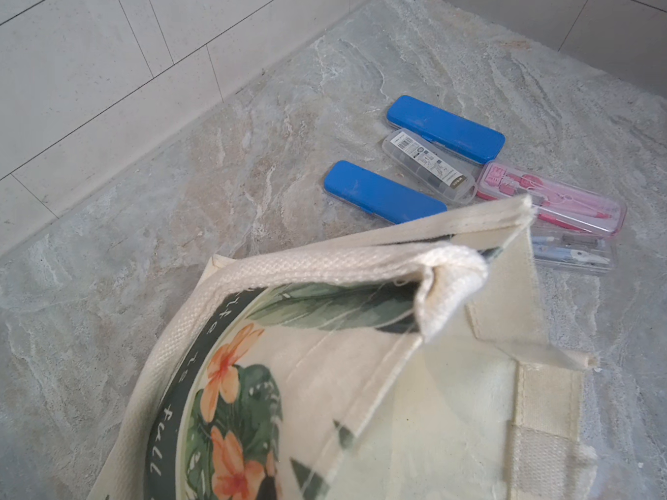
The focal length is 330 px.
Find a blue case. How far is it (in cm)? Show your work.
Pixel: (471, 140)
Opposite edges: (390, 108), (499, 152)
Span in pixels = √((499 − 390)² + (152 − 108)²) = 118 px
Real span ≈ 16.1 cm
Distance from the camera = focal length × real span / span in pixels = 330 × 16.1 / 118 = 45.0 cm
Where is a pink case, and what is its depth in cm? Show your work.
Pixel: (572, 207)
Opposite edges: (543, 219), (557, 181)
Span in pixels = √((557 − 543)² + (219 − 181)²) = 40 px
Real span ≈ 5.1 cm
Distance from the camera = focal length × real span / span in pixels = 330 × 5.1 / 40 = 42.1 cm
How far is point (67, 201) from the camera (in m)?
0.507
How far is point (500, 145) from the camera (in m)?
0.439
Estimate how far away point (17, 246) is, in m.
0.479
